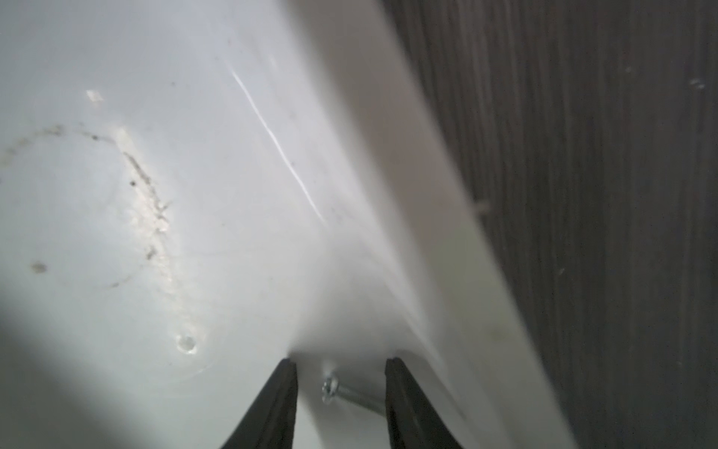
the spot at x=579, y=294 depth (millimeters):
103
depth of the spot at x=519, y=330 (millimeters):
103
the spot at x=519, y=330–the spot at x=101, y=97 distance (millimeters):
162
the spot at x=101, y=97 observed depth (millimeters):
71
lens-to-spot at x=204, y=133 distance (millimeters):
74
